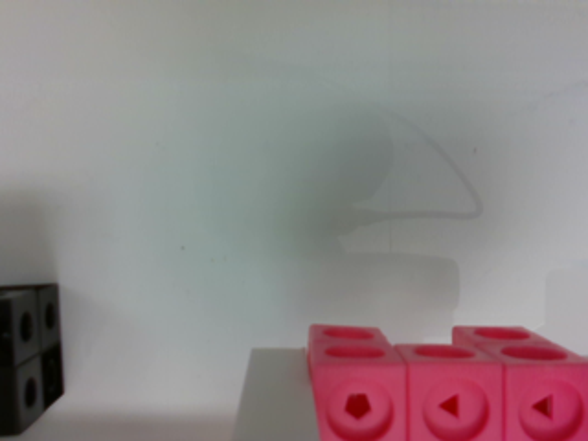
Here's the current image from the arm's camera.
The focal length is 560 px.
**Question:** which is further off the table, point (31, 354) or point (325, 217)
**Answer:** Point (31, 354)

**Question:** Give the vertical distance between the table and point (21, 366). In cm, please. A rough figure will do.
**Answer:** 3 cm

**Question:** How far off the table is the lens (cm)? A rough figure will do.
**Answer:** 19 cm

